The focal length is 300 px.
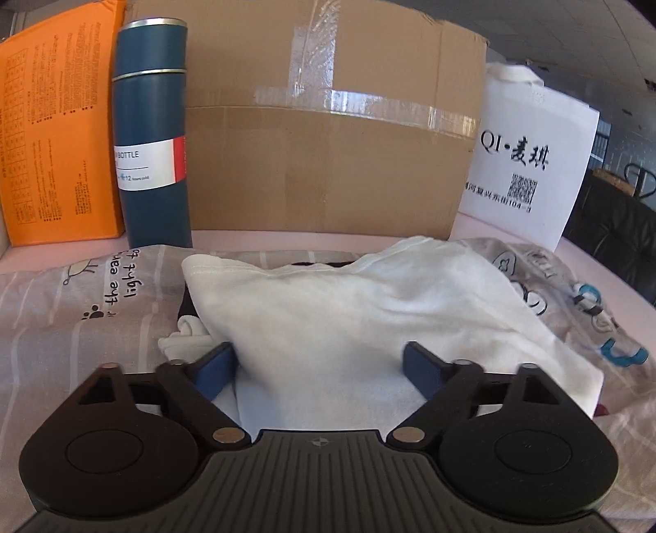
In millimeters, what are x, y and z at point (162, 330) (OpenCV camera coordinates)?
(-91, 34, 161)

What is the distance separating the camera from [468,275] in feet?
0.71

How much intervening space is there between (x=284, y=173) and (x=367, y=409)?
254 mm

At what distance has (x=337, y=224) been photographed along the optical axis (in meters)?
0.35

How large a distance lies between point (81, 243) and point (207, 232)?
0.16 m

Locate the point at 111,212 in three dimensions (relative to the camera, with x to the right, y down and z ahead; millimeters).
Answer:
(-229, -66, 280)

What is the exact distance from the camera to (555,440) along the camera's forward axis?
0.04 meters

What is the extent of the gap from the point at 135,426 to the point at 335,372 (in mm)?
97

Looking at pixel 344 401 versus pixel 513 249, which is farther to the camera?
pixel 513 249

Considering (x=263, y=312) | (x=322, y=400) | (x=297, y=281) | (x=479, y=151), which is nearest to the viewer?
(x=322, y=400)

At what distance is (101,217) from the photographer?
0.28 metres

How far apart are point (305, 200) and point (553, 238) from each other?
0.41m

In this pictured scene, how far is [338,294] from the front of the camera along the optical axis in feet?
0.57

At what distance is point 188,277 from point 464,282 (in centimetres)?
18.9

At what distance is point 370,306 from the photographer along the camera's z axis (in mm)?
175

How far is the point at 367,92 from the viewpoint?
270mm

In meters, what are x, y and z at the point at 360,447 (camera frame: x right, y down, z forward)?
(0.009, 0.035, 0.054)

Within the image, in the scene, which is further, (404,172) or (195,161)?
(404,172)

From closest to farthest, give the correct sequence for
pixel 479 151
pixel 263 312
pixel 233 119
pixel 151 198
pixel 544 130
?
1. pixel 263 312
2. pixel 151 198
3. pixel 233 119
4. pixel 544 130
5. pixel 479 151

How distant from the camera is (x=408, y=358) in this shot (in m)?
0.13

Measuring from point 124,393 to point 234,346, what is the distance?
65mm

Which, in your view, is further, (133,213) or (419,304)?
(133,213)

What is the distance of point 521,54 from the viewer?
3.15m
